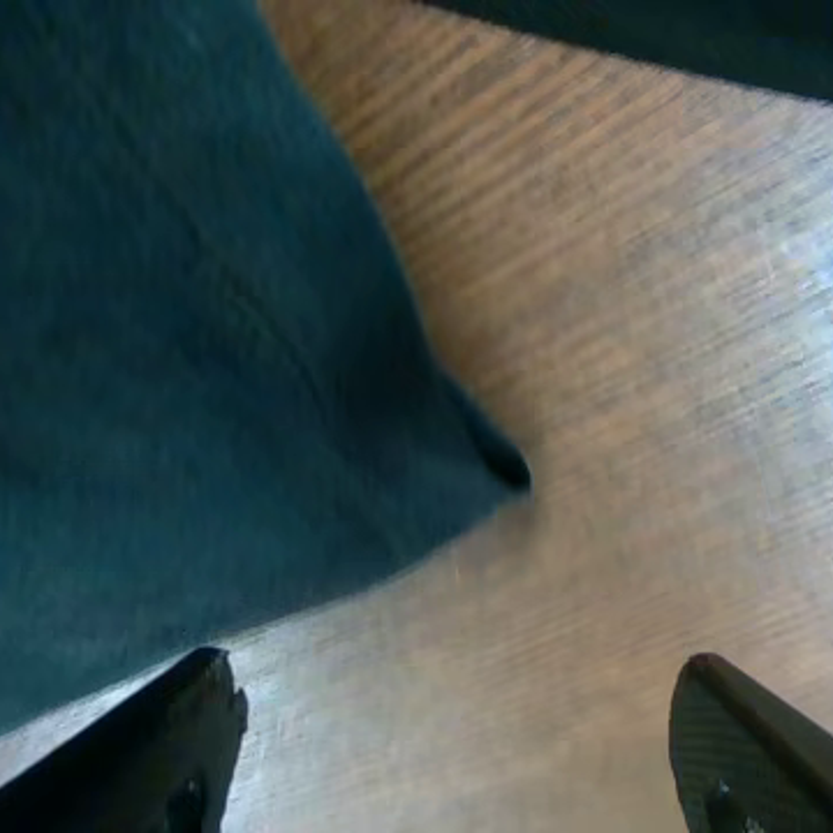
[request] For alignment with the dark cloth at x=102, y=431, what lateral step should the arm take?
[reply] 5.6cm to the left
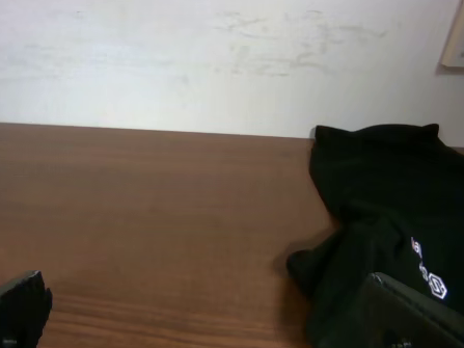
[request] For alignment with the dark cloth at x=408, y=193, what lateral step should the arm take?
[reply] 27.1cm to the right
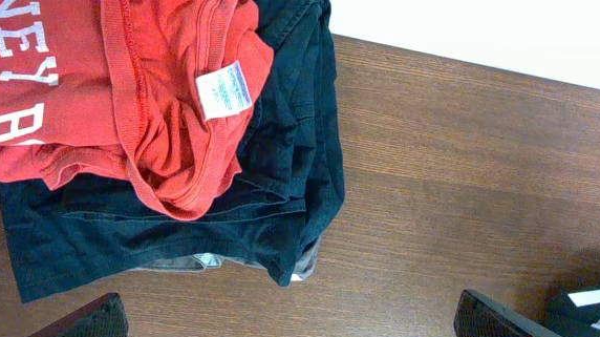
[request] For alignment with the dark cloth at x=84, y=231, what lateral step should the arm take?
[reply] 16.7cm to the left
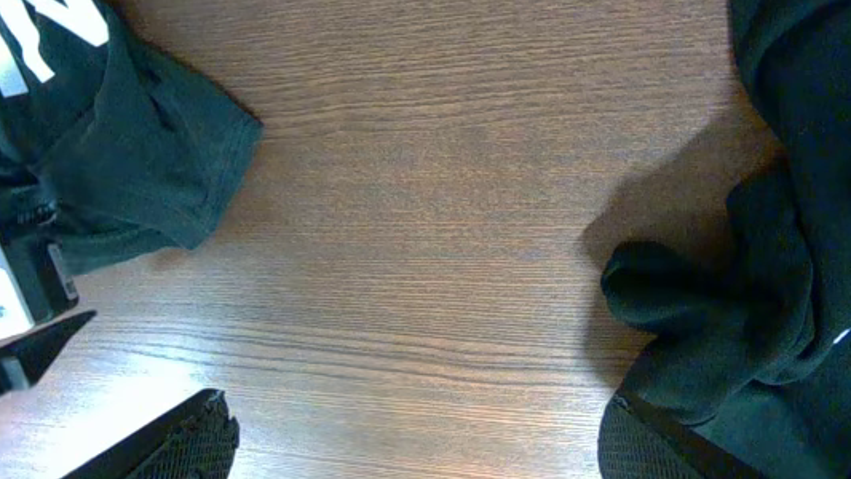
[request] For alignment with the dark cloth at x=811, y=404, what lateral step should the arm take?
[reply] 21.8cm to the right
